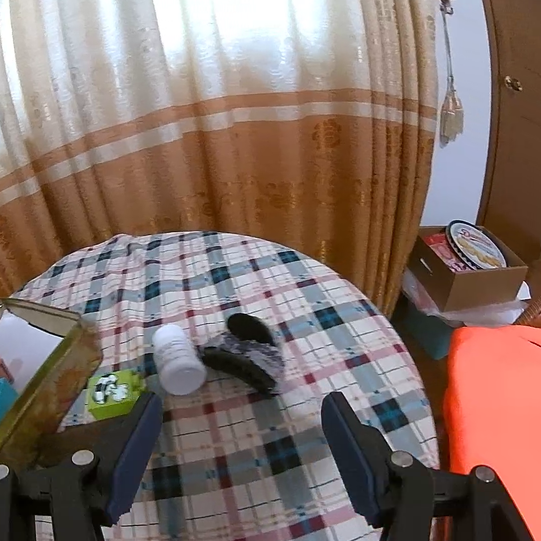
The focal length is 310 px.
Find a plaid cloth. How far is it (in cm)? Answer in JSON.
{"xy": [241, 523], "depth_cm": 15.8}
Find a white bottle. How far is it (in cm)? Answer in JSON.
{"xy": [180, 368], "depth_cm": 22.1}
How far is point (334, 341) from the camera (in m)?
0.25
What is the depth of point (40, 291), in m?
0.38
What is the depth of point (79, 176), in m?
0.50
